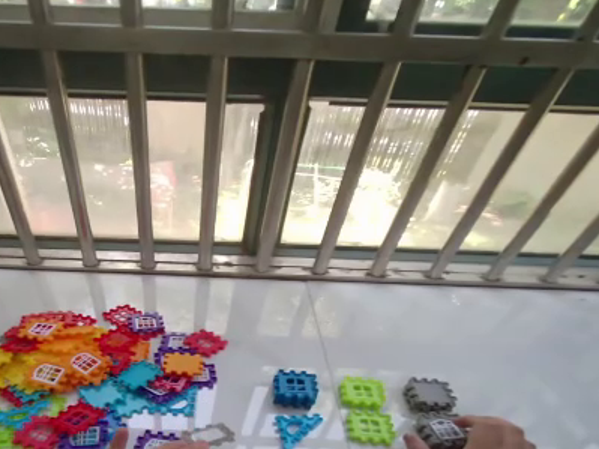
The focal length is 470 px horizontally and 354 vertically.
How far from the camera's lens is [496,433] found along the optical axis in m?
0.469

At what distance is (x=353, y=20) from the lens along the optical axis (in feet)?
2.184

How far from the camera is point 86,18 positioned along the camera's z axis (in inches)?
22.70

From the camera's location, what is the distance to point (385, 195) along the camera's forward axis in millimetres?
5811

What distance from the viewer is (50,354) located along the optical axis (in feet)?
1.665

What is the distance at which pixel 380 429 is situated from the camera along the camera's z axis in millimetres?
512

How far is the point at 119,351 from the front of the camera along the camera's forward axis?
1.808ft
